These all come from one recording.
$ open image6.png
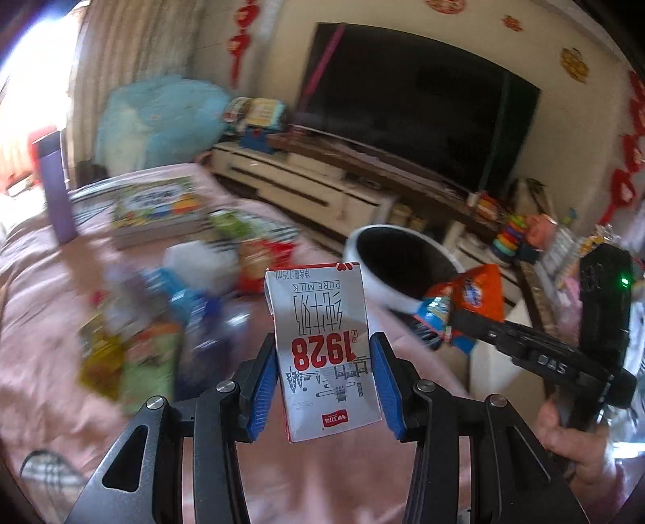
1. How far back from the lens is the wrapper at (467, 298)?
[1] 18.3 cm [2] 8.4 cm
[1] 18.3 cm
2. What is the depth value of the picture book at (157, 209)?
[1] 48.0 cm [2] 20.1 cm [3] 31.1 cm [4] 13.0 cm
[3] 31.1 cm
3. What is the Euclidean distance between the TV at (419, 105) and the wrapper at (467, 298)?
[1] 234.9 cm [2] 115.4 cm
[2] 115.4 cm
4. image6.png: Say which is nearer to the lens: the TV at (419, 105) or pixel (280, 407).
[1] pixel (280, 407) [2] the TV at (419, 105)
[1] pixel (280, 407)
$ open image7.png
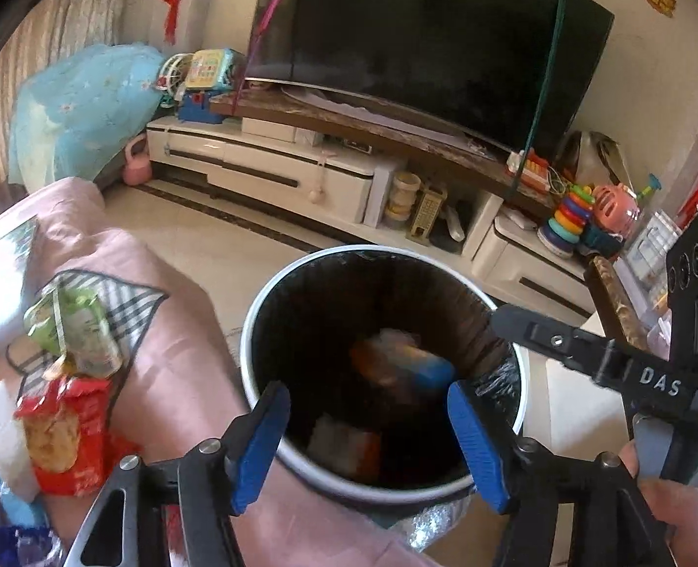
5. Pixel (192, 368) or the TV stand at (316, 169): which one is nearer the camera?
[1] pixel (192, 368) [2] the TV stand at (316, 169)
[1] pixel (192, 368)
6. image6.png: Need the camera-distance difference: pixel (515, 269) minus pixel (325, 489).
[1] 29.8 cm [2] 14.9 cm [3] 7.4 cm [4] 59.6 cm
[4] 59.6 cm
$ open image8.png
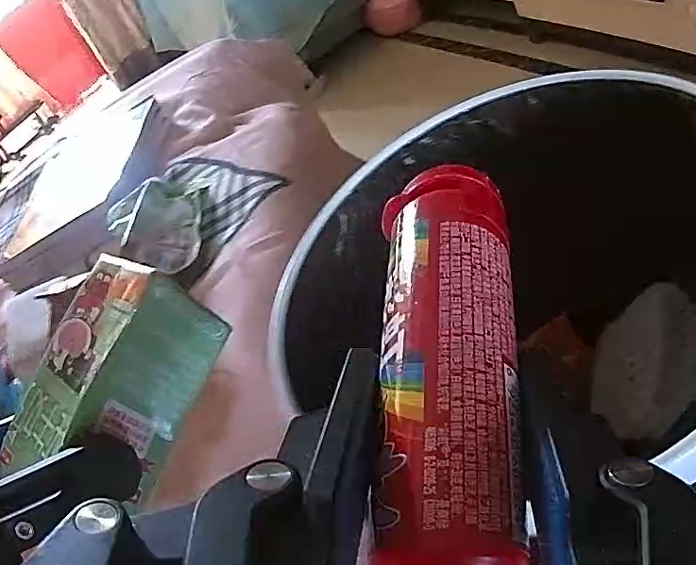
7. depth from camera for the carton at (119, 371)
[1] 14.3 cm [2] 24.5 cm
[1] 14.3 cm
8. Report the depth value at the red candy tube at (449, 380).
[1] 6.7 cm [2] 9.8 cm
[2] 9.8 cm
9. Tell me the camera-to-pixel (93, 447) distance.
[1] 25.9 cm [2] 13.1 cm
[2] 13.1 cm
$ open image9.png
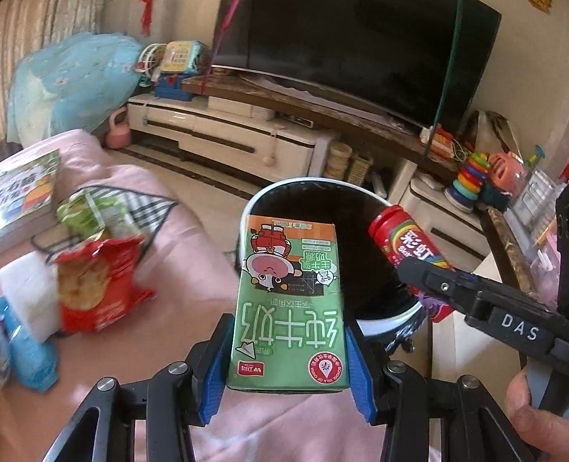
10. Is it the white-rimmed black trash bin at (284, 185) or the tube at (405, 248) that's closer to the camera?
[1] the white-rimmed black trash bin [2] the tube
[2] the tube
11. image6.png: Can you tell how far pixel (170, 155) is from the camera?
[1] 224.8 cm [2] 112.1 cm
[2] 112.1 cm
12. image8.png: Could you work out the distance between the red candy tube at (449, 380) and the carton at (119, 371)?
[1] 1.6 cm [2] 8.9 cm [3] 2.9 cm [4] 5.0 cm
[2] 8.9 cm
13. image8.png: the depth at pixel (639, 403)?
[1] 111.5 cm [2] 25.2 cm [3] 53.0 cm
[2] 25.2 cm
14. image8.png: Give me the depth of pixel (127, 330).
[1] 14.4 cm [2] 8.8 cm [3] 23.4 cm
[1] 14.4 cm
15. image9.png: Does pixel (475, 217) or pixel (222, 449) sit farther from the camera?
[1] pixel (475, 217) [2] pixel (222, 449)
[1] pixel (475, 217)
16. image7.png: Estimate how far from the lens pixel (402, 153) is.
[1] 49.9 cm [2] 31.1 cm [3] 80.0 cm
[3] 80.0 cm
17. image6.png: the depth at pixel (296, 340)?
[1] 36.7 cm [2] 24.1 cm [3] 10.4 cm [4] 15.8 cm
[3] 10.4 cm
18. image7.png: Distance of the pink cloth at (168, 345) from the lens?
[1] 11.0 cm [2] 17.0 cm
[2] 17.0 cm
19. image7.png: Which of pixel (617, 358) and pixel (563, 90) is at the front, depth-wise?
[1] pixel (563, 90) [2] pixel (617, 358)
[2] pixel (617, 358)
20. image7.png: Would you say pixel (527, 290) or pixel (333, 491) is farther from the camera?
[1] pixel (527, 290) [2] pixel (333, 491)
[1] pixel (527, 290)
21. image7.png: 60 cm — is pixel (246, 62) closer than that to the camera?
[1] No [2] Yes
[1] No
